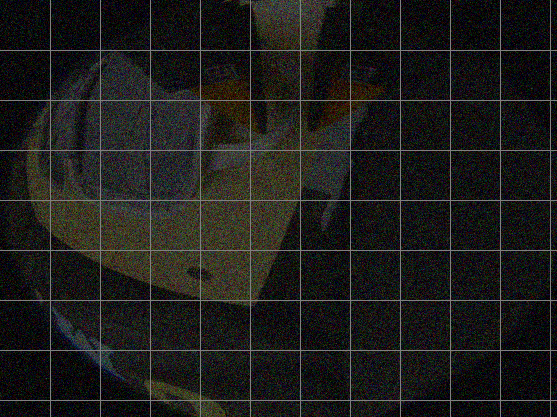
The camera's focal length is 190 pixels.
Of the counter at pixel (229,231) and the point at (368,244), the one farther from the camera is the point at (368,244).
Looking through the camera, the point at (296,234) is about 45.8 inches away.
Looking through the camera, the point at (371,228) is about 27.7 inches away.
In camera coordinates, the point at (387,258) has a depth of 22.2 inches.
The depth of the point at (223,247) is 12.8 inches.
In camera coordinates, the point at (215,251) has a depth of 13.1 inches.
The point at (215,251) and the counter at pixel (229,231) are 2.8 inches apart.
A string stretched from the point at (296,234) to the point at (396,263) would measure 27.9 inches.
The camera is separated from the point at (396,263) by 20.2 inches.
